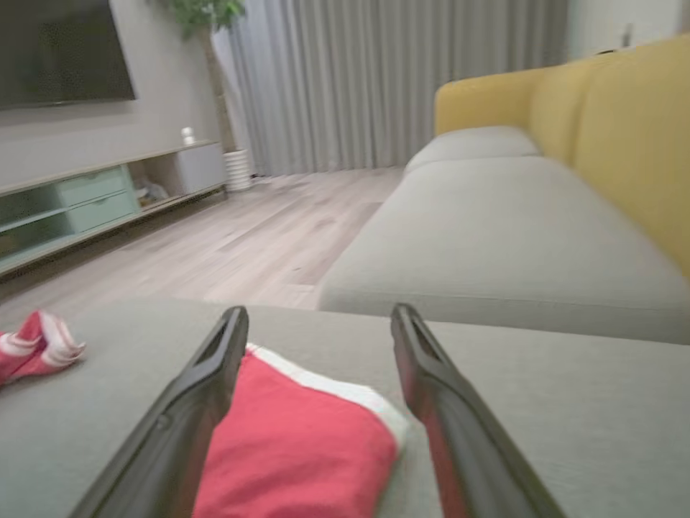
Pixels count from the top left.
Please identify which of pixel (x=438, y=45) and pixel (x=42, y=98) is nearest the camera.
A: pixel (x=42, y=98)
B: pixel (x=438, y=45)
A
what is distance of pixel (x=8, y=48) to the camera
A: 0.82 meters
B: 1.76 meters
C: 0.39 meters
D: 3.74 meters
B
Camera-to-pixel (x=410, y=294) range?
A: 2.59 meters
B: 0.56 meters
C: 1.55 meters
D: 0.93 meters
B
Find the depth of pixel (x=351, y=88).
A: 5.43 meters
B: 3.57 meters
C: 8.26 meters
B
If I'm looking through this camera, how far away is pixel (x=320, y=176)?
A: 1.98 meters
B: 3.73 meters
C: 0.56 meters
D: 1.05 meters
B
